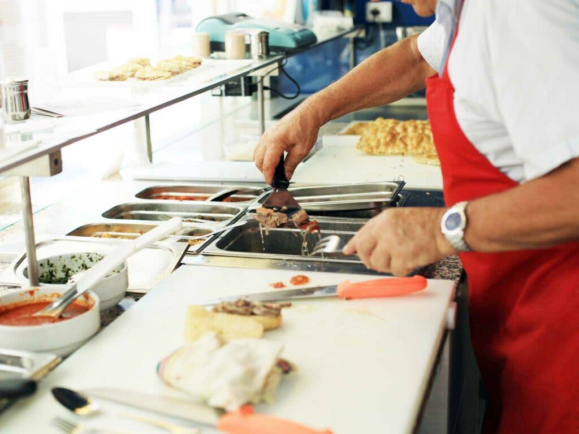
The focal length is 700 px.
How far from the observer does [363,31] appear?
4.84m

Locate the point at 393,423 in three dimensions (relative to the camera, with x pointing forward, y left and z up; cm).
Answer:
(92, -14, -27)

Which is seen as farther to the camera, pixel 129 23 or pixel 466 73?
pixel 129 23

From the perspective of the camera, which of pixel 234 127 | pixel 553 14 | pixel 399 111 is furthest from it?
pixel 399 111

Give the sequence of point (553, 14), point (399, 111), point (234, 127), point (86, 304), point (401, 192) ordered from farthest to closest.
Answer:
point (399, 111)
point (234, 127)
point (401, 192)
point (86, 304)
point (553, 14)

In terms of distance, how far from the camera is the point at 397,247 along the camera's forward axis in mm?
1128

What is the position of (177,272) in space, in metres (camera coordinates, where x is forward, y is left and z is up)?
(1.46, 0.23, -0.12)

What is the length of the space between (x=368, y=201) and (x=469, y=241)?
0.78 meters

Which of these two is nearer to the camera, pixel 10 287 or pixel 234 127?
pixel 10 287

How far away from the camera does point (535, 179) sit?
3.37 feet

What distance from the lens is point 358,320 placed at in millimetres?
1221

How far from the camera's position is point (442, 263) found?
1569mm

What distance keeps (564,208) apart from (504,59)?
235 mm

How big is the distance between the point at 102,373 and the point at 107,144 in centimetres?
171

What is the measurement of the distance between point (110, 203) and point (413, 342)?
119cm

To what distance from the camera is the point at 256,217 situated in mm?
1727

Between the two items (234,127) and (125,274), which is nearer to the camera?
(125,274)

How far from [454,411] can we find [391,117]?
2.70m

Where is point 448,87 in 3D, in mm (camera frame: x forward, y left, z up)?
(1225, -280, 228)

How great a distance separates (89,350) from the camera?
1.13 meters

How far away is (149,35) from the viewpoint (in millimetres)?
3174

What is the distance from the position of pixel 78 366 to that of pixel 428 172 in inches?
62.2

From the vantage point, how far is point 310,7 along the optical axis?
4195 millimetres
